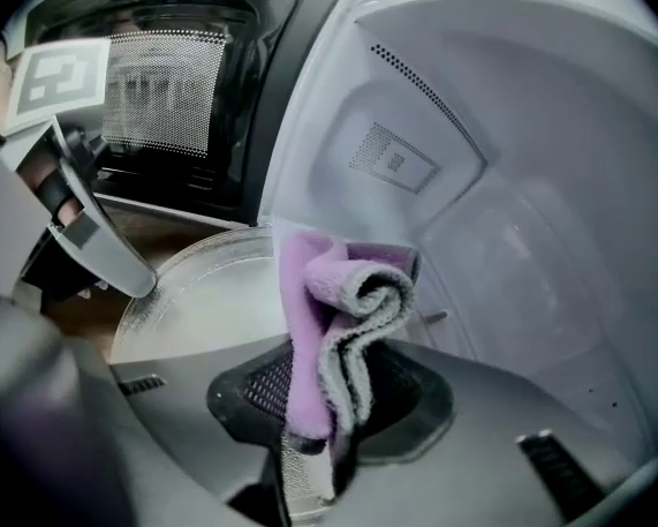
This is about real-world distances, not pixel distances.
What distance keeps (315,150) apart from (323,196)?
0.058 meters

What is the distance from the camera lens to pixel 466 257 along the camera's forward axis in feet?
0.760

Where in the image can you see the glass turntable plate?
(204, 296)

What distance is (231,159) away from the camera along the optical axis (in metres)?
0.127

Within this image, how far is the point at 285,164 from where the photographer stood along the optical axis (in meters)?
0.132

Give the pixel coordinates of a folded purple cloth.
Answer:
[337,315]

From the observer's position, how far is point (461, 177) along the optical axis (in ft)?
0.643

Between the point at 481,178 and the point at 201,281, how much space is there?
364mm

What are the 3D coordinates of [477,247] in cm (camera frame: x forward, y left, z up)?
(21.4, -22.6, 2.1)

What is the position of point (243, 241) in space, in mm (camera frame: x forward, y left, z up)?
(149, 78, 19)

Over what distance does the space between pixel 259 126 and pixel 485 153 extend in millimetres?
260

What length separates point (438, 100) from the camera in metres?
0.096

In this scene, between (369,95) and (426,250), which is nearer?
(369,95)

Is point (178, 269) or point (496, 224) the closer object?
point (178, 269)

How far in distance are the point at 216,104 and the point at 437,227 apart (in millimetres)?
334

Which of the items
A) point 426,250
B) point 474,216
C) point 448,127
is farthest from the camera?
point 426,250

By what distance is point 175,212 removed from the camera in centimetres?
16.2

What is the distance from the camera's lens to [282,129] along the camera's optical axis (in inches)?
4.41

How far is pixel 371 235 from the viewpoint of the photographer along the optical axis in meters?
0.247
